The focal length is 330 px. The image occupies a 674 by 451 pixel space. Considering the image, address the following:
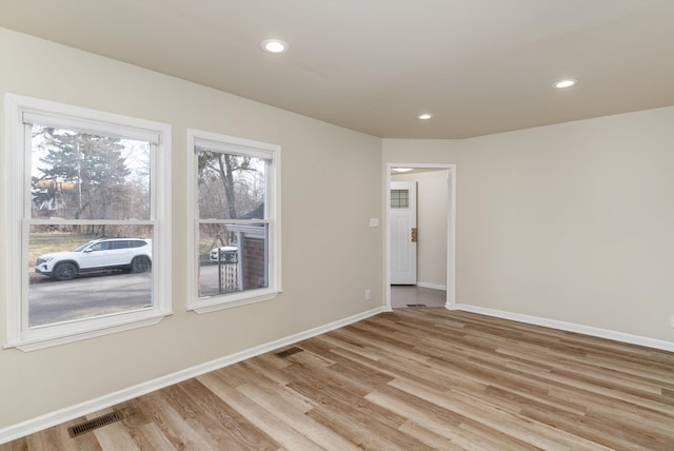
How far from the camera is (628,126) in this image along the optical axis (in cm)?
370

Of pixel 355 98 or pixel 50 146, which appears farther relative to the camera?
pixel 355 98

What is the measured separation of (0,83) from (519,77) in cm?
368

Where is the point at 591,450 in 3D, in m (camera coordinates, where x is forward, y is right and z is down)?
(1.99, 1.52, 1.35)

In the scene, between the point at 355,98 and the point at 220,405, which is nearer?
the point at 220,405

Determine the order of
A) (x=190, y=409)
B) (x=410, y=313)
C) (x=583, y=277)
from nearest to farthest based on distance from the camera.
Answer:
(x=190, y=409), (x=583, y=277), (x=410, y=313)

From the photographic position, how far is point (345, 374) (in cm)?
295

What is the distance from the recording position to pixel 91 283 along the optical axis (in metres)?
2.46

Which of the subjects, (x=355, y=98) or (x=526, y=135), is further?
(x=526, y=135)

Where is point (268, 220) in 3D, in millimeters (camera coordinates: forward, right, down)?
(3527, -734, -50)

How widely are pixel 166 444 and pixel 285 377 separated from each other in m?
1.04

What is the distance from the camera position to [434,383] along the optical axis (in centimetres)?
280

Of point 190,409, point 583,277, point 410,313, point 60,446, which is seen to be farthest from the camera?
point 410,313

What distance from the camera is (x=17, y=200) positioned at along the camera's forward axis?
83.4 inches

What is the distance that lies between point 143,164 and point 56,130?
572 millimetres

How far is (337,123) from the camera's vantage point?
13.6 ft

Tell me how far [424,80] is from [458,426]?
8.70ft

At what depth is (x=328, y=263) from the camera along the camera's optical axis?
4133 mm

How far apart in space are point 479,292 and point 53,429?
478 cm

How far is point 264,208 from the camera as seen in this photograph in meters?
3.56

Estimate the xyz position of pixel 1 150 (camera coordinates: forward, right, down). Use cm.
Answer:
(206, -209, -47)

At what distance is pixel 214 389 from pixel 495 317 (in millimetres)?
3764

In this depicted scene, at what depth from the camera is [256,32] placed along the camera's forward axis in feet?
6.92
